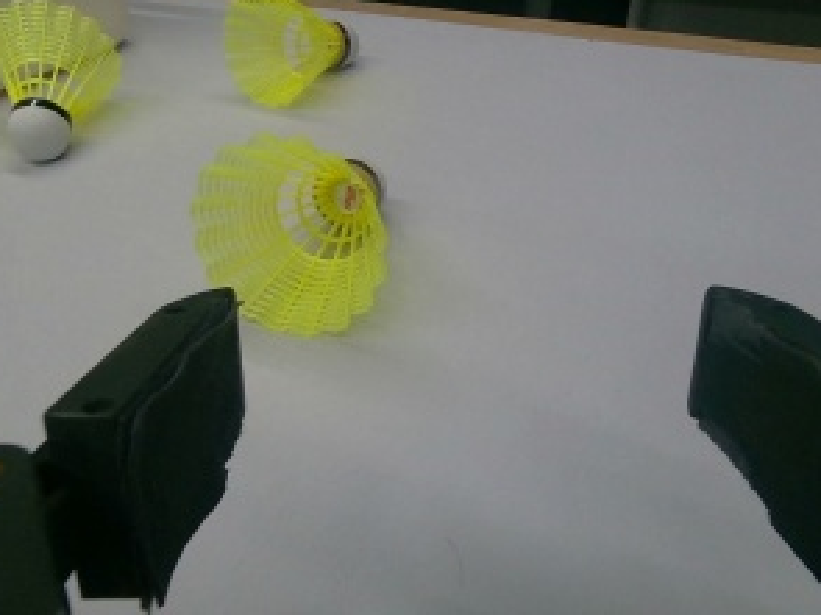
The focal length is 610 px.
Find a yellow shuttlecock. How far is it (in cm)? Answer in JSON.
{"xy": [290, 243], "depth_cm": 22.2}
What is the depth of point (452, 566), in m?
0.139
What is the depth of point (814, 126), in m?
0.304
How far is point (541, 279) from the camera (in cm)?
21.8
